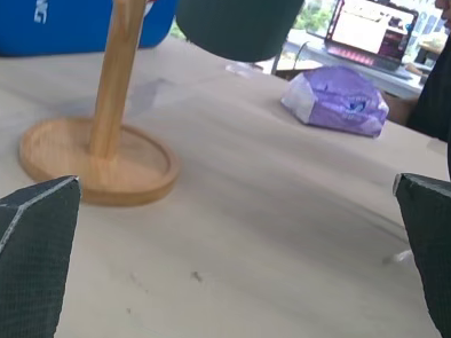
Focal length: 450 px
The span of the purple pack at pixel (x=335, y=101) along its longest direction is 13.6cm.
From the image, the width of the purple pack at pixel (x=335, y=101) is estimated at 8.3cm.
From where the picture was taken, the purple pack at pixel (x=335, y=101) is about 57.4cm away.
